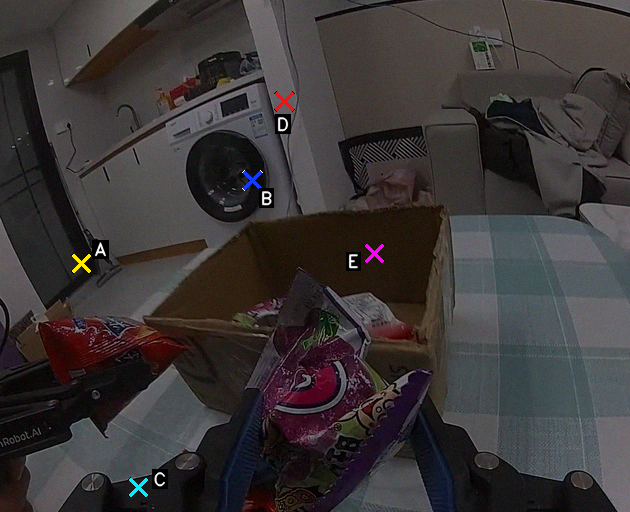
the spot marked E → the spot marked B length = 139.2 centimeters
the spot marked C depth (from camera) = 5.8 centimeters
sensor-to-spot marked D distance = 140.9 centimeters
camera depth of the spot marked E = 28.6 centimeters
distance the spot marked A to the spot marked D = 198.6 centimeters
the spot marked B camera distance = 158.1 centimeters
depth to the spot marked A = 218.9 centimeters
